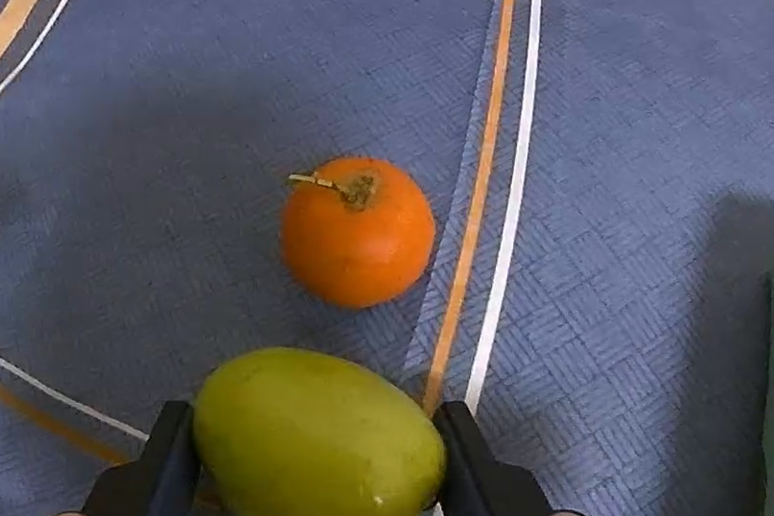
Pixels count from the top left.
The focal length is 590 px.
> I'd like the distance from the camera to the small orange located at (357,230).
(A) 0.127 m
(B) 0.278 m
(A)
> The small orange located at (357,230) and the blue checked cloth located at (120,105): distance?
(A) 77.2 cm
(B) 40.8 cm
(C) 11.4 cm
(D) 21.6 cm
(C)
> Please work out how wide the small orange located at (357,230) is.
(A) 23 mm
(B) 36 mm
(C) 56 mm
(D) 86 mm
(B)
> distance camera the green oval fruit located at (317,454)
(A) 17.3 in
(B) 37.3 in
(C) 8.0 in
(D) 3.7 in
(D)
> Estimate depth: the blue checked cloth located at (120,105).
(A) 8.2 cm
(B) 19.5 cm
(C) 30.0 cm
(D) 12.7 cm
(B)
